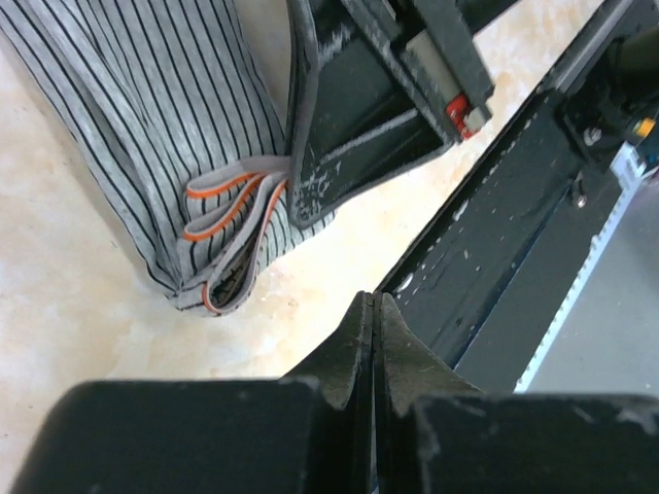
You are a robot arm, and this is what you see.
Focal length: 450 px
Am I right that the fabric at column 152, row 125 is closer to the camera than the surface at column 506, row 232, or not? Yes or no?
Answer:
yes
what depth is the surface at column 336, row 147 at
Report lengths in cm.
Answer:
18.4
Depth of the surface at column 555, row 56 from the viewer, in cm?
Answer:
33.2
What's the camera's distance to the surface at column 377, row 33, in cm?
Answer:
14.2
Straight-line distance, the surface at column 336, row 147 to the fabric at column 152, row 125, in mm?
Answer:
81
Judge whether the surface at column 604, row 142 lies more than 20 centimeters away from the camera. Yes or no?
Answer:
yes
